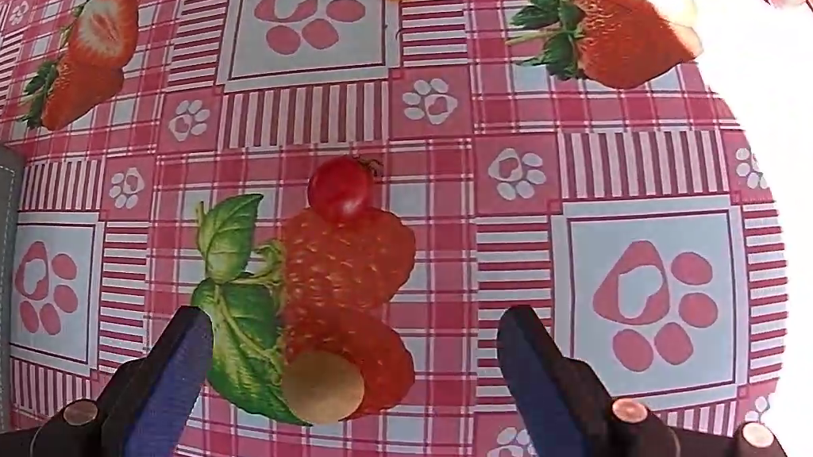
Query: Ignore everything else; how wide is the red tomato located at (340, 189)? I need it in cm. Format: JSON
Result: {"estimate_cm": 2.2}
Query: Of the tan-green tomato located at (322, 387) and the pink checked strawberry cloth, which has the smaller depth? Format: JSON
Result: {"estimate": "tan-green tomato"}
